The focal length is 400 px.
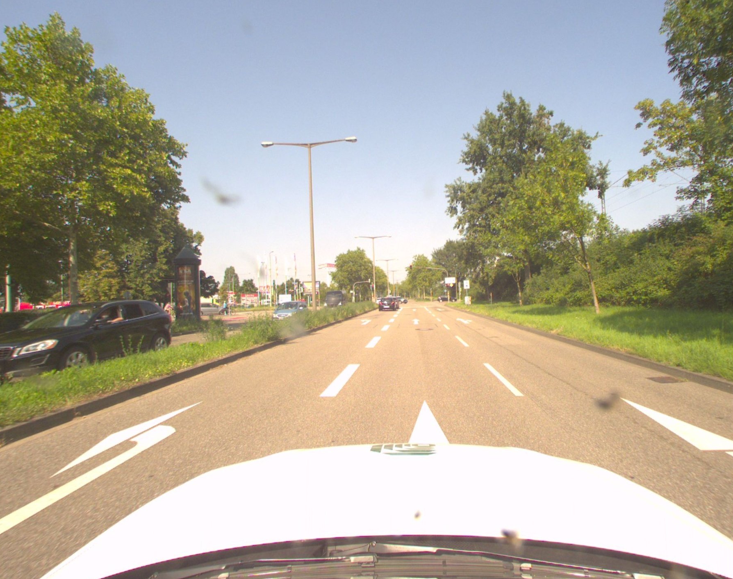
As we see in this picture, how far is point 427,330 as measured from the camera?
17.2 m

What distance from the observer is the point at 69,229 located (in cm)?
1941

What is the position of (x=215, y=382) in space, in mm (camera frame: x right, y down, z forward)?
(-2653, 1655, 7351)

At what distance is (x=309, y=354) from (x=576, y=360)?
6585 mm

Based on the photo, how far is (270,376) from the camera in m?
7.80

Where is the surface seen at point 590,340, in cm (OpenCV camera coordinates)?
(624, 140, 1052)

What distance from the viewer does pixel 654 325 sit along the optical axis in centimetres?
1134

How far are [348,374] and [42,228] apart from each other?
21.1 meters

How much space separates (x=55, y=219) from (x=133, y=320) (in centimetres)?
1536

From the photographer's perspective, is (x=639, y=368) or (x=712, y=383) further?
(x=639, y=368)

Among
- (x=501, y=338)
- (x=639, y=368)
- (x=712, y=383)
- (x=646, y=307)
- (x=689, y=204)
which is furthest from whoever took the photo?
(x=689, y=204)

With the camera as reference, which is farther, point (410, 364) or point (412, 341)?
point (412, 341)

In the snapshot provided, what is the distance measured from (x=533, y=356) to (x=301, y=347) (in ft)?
21.8

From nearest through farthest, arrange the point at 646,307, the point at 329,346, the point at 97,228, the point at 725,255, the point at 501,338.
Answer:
the point at 329,346 → the point at 501,338 → the point at 725,255 → the point at 646,307 → the point at 97,228

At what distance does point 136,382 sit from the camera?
22.0 ft

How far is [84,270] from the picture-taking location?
2170cm

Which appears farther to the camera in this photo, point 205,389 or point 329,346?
point 329,346

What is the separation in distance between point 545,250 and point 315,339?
37.7 ft

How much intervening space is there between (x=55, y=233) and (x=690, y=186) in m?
32.1

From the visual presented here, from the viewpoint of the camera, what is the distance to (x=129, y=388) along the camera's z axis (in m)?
6.36

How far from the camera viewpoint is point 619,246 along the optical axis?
28.8 m

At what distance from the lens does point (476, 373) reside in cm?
762

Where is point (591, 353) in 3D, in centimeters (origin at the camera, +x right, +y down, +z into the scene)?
(565, 159, 948)
